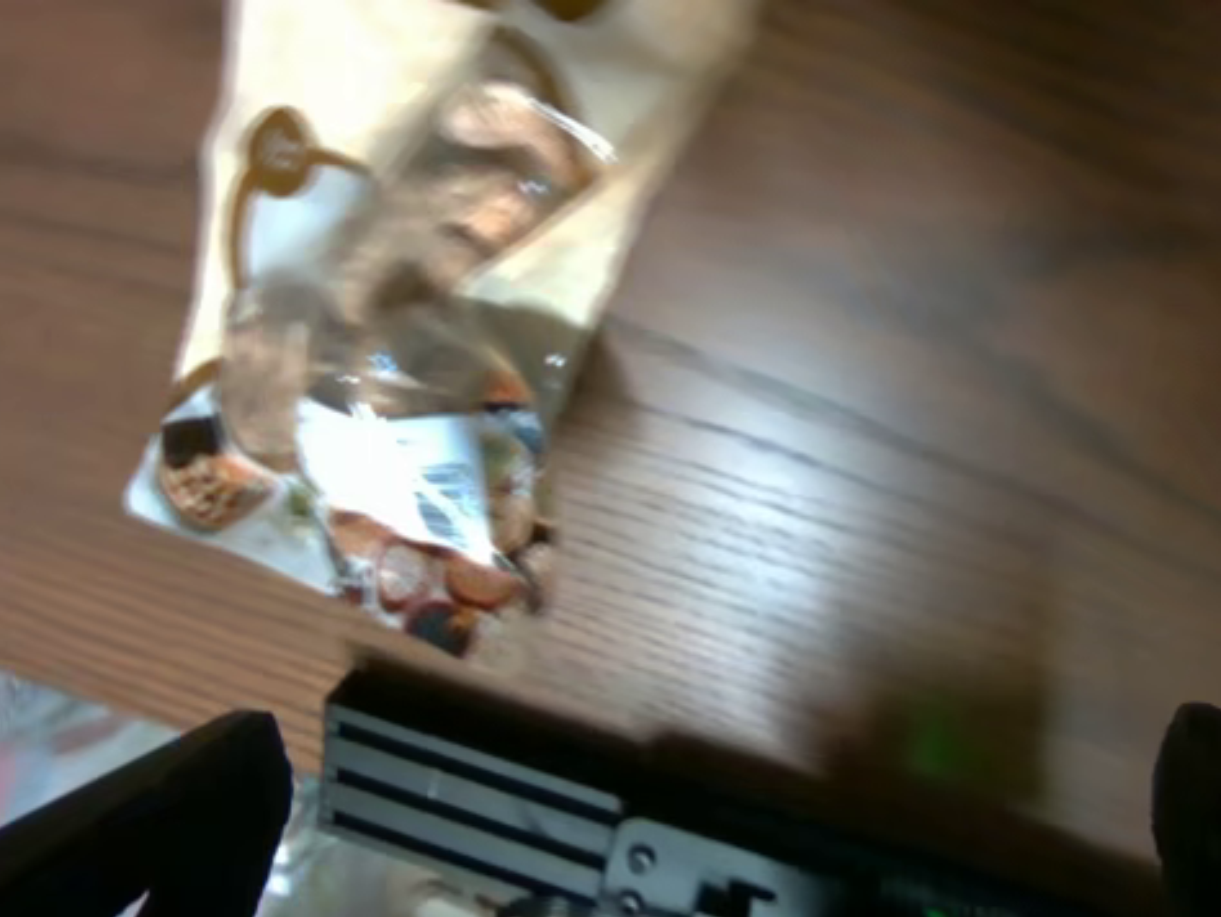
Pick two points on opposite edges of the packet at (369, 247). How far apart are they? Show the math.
Physical span ~ 11.8 cm
Edges: (204, 190), (594, 325)
Apparent span = sqrt((594 - 204)**2 + (325 - 190)**2) = 413 px
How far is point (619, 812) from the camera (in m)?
0.263
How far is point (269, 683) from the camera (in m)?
0.298
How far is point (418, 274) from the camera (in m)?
0.192
